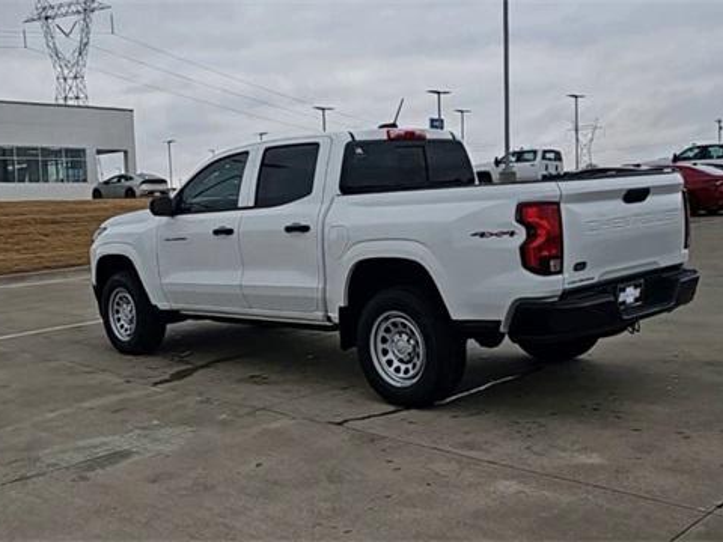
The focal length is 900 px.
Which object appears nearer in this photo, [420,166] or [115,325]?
[420,166]

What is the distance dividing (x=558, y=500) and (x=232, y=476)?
1742 millimetres

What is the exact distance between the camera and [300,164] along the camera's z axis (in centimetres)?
699

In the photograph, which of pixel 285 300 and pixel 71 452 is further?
pixel 285 300

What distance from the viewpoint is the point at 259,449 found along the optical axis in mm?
5376

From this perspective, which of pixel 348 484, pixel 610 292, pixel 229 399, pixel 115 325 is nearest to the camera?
pixel 348 484

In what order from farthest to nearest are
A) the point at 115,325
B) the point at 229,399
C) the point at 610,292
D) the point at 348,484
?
the point at 115,325, the point at 229,399, the point at 610,292, the point at 348,484

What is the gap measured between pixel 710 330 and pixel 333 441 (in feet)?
15.2

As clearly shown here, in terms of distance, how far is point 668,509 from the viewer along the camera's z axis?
4.15 meters

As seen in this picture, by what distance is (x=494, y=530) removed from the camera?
13.2ft

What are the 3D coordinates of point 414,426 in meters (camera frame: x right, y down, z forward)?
(0.34, 0.99, 5.70)

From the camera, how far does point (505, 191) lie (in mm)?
5363

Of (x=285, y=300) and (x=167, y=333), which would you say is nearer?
(x=285, y=300)

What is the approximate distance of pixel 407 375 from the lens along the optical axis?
618cm

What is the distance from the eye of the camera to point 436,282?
18.9ft

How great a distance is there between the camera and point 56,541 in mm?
4141

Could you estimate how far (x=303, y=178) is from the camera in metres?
6.91

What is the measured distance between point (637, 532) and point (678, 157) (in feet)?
100

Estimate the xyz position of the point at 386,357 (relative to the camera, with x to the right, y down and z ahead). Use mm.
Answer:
(173, 602, 6279)

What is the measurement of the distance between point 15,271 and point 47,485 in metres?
13.6

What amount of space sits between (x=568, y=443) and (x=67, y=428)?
3.27 m

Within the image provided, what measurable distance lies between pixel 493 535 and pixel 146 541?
1551mm

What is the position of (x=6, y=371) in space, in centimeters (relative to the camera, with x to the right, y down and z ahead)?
(-315, 89, 812)
